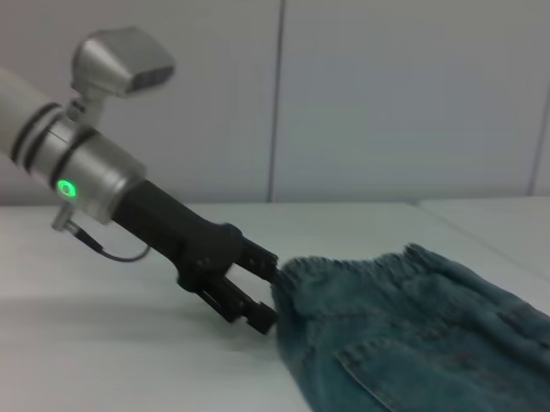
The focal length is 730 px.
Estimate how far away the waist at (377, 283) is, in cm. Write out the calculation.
True span ≈ 15.7 cm
Endpoints: (281, 273), (479, 295)
Span in pixels = √((479 − 281)² + (295 − 273)²) = 199 px
Depth = focal length × true span ÷ span in pixels = 730 × 15.7 ÷ 199 = 57.6 cm
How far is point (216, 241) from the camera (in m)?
0.543
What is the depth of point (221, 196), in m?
0.926
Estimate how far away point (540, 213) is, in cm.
100.0
